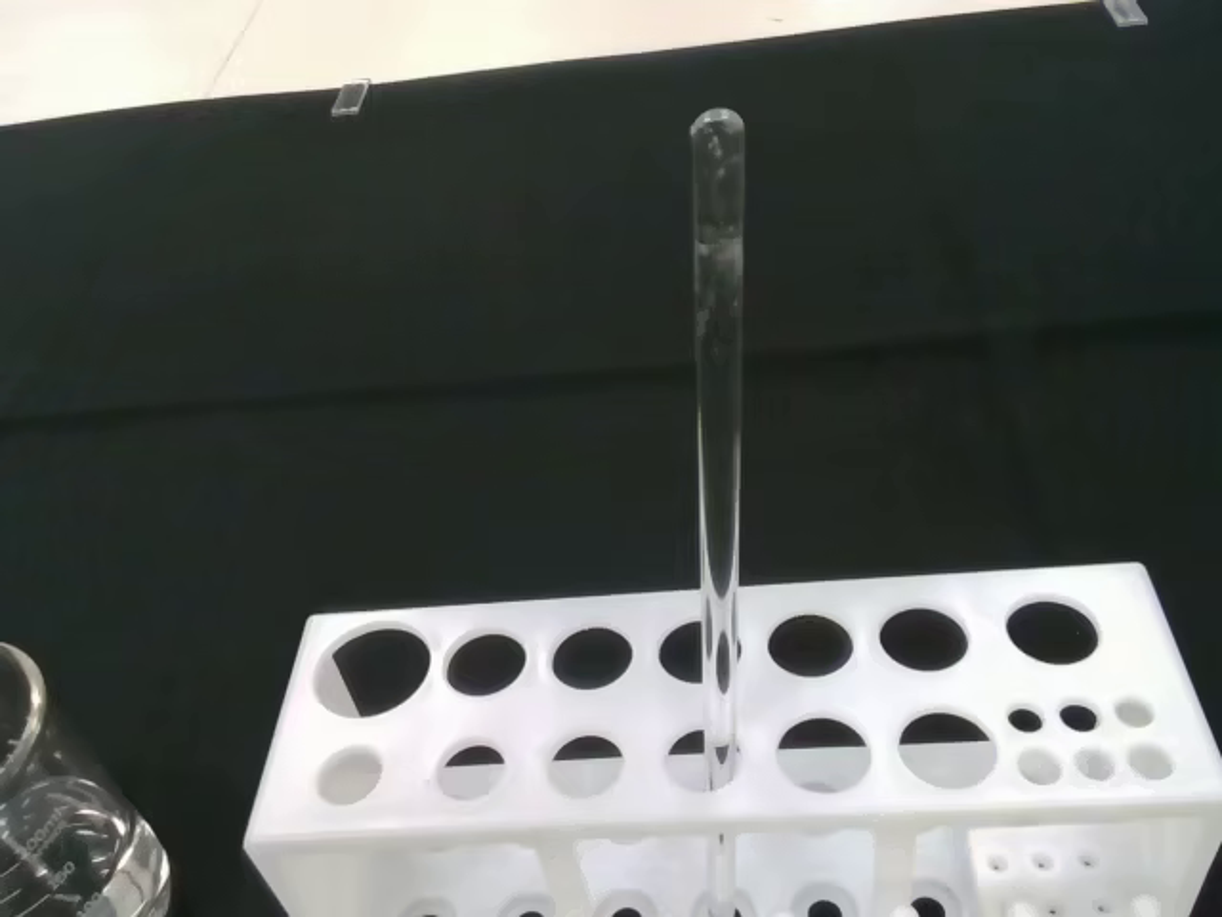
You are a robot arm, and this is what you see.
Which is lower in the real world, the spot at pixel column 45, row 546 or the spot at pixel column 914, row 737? The spot at pixel column 45, row 546.
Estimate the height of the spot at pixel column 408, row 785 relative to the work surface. 9 cm.
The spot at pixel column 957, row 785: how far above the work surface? 8 cm.
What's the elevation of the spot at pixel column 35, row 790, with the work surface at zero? 8 cm.
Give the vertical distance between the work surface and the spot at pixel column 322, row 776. 8 cm.
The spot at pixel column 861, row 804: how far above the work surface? 9 cm.
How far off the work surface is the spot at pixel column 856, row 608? 9 cm.
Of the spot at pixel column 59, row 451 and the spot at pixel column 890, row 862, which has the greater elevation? The spot at pixel column 890, row 862.
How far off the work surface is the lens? 33 cm.
